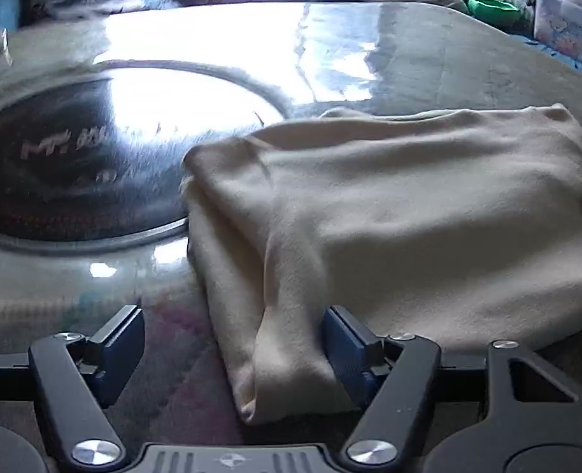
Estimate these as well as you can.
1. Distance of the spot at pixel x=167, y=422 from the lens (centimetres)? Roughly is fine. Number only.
15
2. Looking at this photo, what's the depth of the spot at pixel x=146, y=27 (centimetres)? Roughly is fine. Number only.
51
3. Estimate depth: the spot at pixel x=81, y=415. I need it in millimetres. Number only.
71
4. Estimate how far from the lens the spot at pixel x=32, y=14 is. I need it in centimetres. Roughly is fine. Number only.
147
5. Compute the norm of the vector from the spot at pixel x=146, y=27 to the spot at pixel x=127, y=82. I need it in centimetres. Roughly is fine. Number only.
18
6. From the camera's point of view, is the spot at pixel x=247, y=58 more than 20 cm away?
yes
